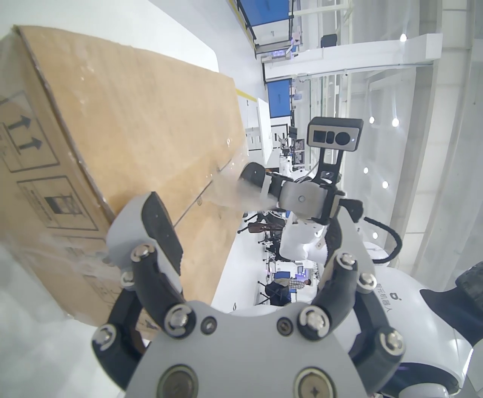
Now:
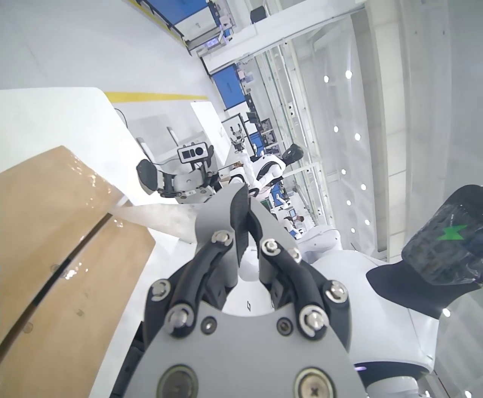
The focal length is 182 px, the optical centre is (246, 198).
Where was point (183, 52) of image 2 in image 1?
[251, 54]
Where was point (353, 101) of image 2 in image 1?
[393, 149]
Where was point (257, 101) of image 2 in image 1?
[298, 120]
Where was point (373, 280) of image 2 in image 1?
[426, 297]
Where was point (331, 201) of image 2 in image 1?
hidden
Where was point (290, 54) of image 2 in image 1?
[346, 86]
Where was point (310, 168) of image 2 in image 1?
hidden
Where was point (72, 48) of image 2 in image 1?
[169, 14]
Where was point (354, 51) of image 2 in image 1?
[409, 102]
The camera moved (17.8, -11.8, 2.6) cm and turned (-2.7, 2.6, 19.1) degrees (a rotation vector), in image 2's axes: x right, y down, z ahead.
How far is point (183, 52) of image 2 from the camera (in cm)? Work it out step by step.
In image 1: (251, 54)
Lens distortion: too large to triangulate
Depth by eye: about 411.8 cm
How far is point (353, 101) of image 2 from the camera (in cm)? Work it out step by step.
In image 1: (393, 149)
Lens distortion: too large to triangulate
Depth by eye: about 487.6 cm
